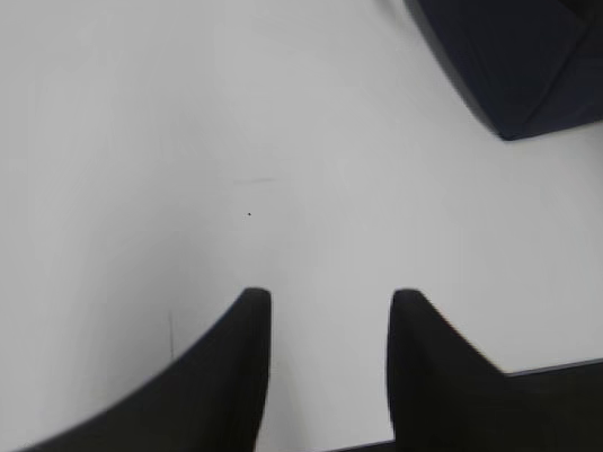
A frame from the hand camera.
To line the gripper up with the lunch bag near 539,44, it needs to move 13.4 cm to the right.
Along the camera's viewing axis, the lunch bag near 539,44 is 35.8 cm out.
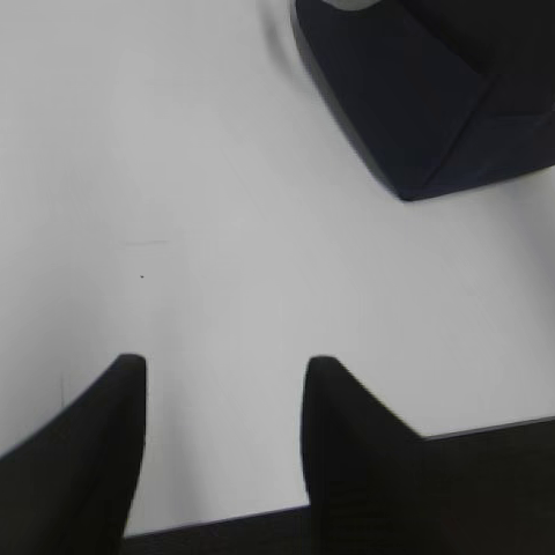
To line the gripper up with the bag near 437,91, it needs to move 13.2 cm to the right.
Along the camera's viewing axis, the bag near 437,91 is 35.5 cm out.
